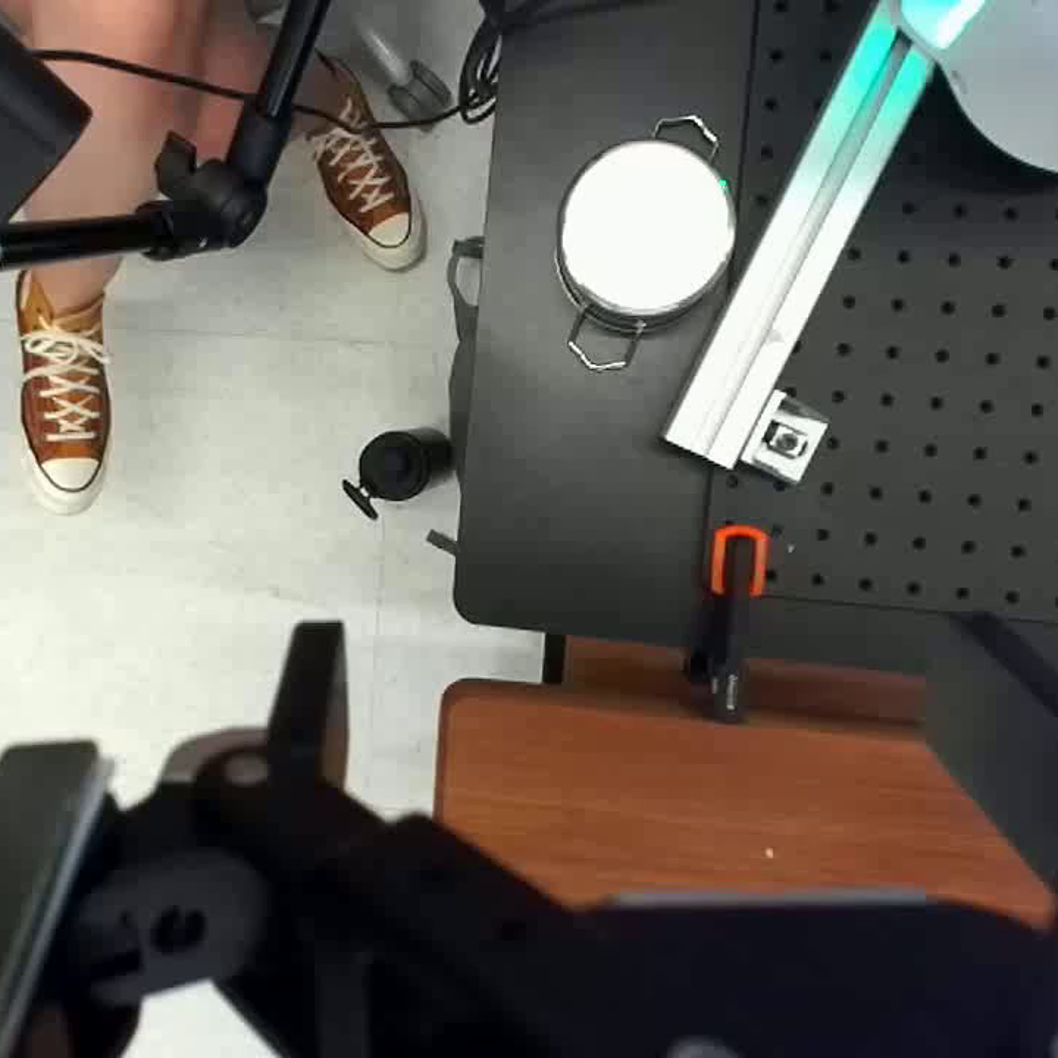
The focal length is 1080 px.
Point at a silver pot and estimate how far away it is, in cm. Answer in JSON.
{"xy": [648, 210], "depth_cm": 52.1}
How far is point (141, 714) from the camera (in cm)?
156.6
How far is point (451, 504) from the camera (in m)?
1.47
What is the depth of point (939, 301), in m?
0.58
